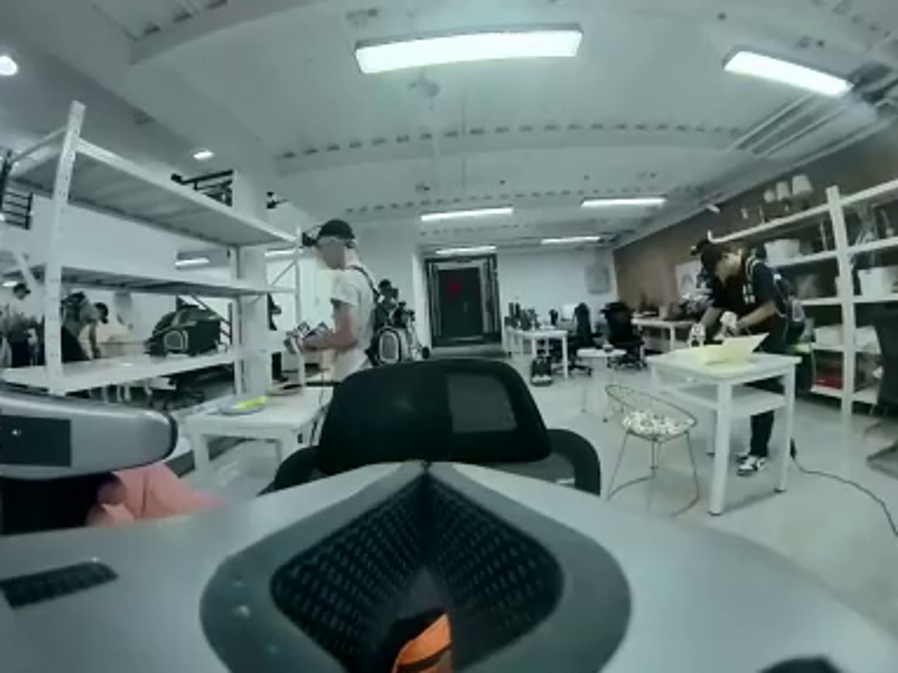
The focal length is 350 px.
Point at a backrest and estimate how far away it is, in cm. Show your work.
Position in the image: (458, 409)
Endpoints: (324, 419), (535, 408)
Size in pixels = √((535 − 324)² + (419 − 408)²) = 211 px
True size ≈ 31.7 cm
Depth = focal length × true size / size in pixels = 350 × 31.7 / 211 = 52.6 cm
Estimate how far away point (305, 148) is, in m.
3.445
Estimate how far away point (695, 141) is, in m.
3.072
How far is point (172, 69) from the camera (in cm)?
194.8
